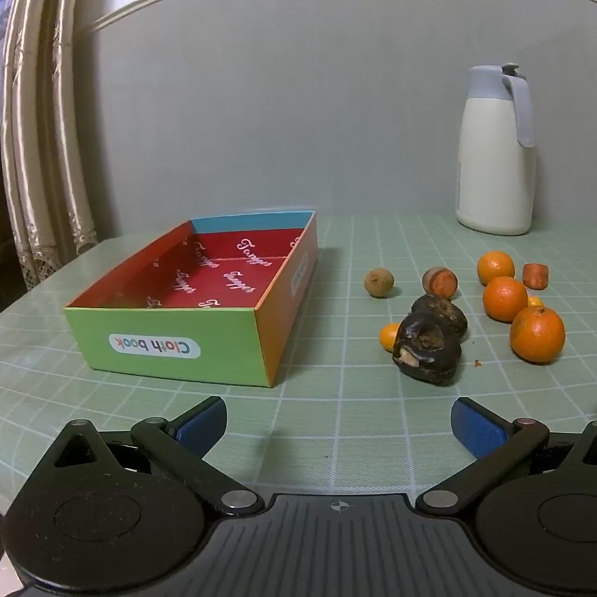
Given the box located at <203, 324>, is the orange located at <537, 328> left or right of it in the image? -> right
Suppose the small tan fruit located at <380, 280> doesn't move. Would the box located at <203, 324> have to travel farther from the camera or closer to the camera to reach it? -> farther
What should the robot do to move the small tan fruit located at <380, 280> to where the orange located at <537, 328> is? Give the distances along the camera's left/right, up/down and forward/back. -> right: 3.9 inches; down: 1.6 inches; back: 3.9 inches
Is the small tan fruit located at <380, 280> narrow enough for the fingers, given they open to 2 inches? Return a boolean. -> true
